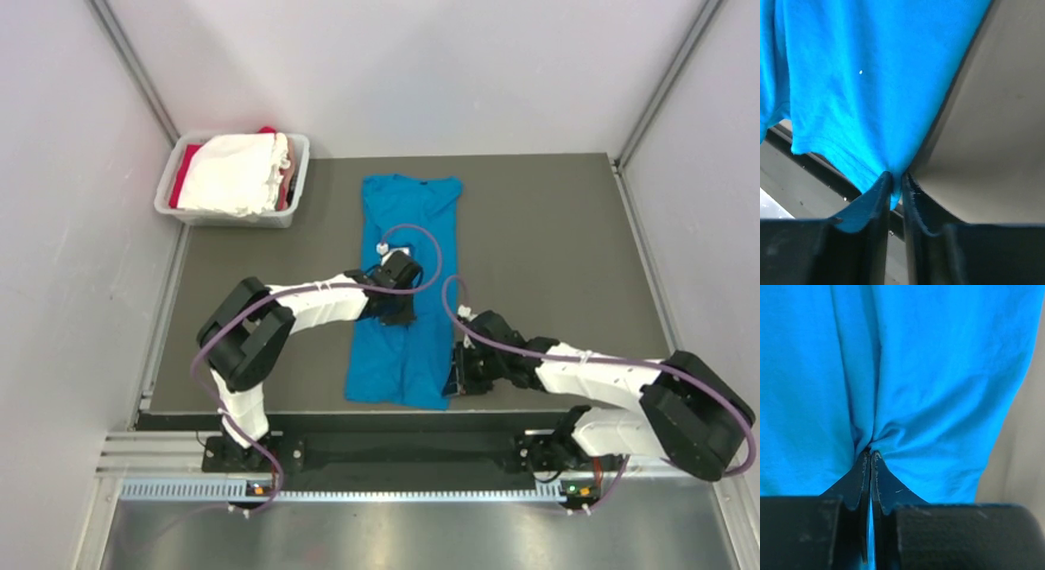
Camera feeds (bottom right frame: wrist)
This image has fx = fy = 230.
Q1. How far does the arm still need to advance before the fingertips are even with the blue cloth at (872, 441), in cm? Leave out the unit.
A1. 0.9

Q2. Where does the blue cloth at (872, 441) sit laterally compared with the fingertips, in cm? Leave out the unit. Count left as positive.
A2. -0.1

